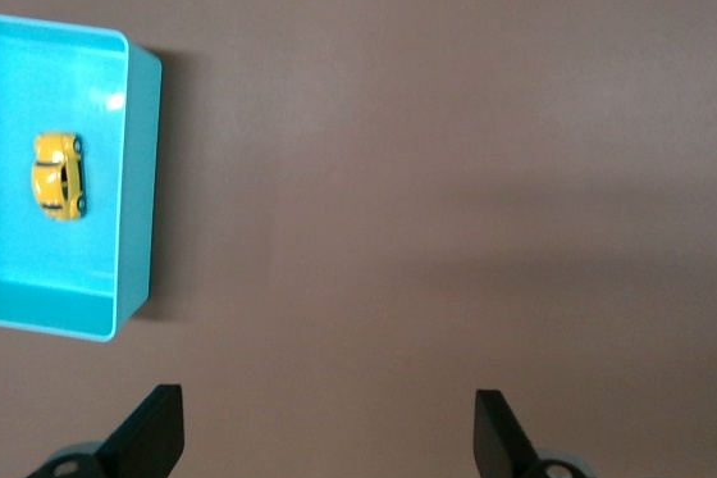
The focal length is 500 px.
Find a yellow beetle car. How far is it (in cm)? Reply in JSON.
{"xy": [56, 167], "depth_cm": 57.6}
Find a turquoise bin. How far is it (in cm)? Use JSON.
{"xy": [26, 77], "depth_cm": 58.9}
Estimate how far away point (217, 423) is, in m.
0.655
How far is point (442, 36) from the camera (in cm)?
57.1
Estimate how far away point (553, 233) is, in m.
0.603
